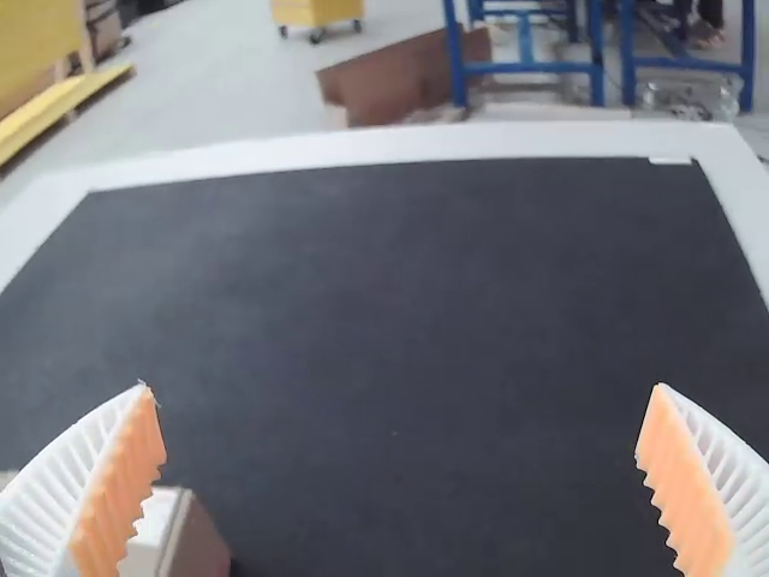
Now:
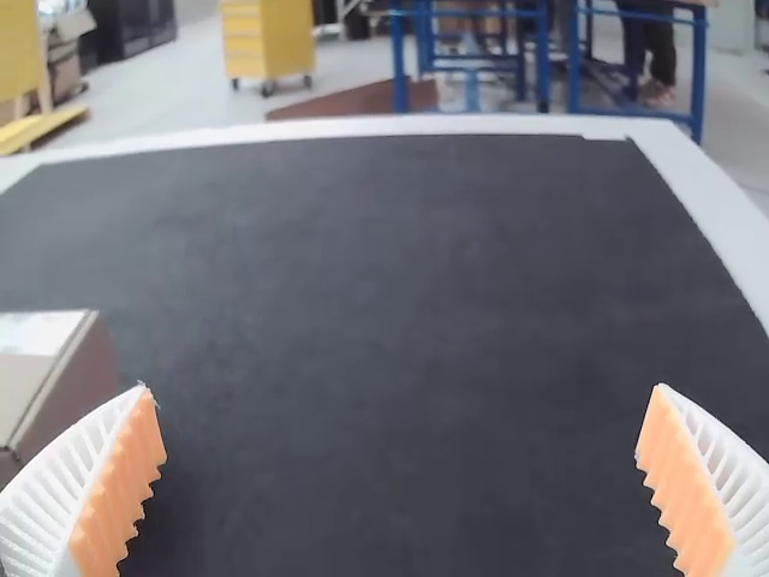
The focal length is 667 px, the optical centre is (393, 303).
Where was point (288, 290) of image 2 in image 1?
[362, 395]
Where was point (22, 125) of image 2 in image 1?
[64, 88]
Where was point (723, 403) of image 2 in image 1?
hidden
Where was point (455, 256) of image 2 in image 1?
[524, 348]
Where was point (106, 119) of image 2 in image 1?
[151, 77]
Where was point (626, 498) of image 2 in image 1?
out of view
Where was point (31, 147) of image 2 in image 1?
[76, 112]
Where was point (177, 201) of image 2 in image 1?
[237, 256]
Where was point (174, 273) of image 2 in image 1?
[245, 365]
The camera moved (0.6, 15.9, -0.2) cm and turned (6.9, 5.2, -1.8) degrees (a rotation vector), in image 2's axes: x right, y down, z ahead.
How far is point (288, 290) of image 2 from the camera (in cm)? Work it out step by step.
In image 1: (362, 395)
Lens distortion: small
Without the rotation = (362, 395) rotated by (-6.9, -5.2, 1.8) degrees = (295, 478)
Parallax in y = 478 − 290 = 188 px
Pixels from centre = 478 − 303 = 175 px
Depth = (focal length × move down − pixels from centre × move ahead) ÷ parallax = (667 × 15.9 − 175 × (-0.2)) ÷ 188 = (10605.3 − (-35)) ÷ 188 = 10640.3 ÷ 188 = 56.6 cm
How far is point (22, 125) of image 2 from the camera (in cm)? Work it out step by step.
In image 1: (64, 88)
Lens distortion: too large to triangulate
Depth ≈ 447.2 cm
